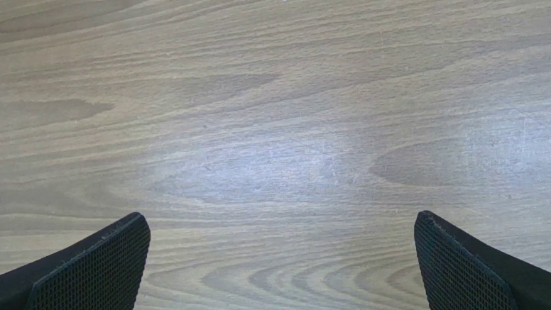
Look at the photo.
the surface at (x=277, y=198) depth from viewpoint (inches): 12.1
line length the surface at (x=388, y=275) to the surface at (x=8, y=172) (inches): 12.4
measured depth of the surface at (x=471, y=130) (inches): 10.6
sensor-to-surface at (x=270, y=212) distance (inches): 12.1
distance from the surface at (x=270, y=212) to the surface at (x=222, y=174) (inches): 1.7
